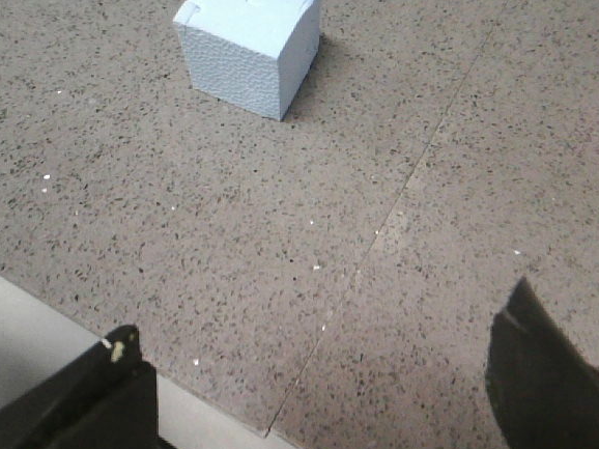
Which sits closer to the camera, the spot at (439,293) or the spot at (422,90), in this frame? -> The spot at (439,293) sits closer.
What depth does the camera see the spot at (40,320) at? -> Close to 10.7 inches.
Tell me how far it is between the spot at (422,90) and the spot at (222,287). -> About 7.0 inches, straight-line.
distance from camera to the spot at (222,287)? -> 10.9 inches from the camera.
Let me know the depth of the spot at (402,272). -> 11.1 inches from the camera.
